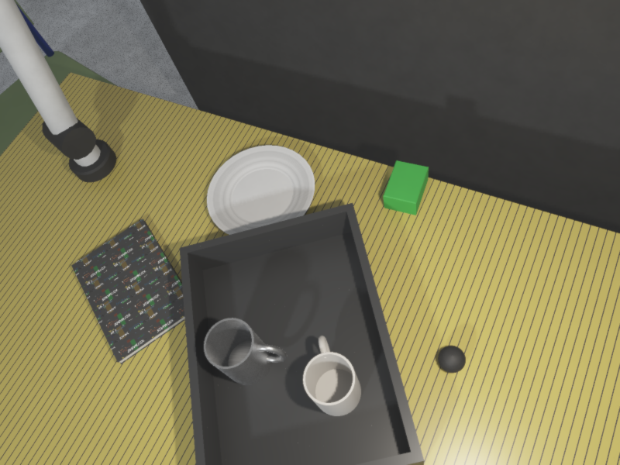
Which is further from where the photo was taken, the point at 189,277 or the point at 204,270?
the point at 204,270

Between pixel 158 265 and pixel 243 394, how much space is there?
0.29 m

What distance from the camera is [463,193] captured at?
36.52 inches

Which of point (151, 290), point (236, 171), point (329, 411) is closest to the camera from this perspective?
point (329, 411)

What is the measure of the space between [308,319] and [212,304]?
17.0cm

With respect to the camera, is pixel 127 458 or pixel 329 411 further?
pixel 127 458

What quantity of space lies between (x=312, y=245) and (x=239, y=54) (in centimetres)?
71.9

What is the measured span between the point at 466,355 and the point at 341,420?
212mm

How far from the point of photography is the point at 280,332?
34.02 inches

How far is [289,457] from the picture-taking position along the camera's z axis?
77.1cm

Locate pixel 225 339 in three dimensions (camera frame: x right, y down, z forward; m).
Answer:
(-0.130, 0.165, 0.821)

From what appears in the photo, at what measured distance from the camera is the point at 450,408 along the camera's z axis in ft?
2.52

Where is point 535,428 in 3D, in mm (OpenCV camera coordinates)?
(314, 272, 735)

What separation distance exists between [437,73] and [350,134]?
1.290 ft

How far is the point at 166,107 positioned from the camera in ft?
3.79

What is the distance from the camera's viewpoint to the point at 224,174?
1.02m

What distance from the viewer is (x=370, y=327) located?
0.84 meters

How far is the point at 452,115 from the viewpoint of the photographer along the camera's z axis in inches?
48.59

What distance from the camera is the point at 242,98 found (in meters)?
1.59

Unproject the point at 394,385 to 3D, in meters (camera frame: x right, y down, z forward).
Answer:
(0.116, 0.209, 0.723)

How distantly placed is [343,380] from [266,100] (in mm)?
971

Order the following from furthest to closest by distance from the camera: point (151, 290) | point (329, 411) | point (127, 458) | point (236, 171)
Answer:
1. point (236, 171)
2. point (151, 290)
3. point (127, 458)
4. point (329, 411)
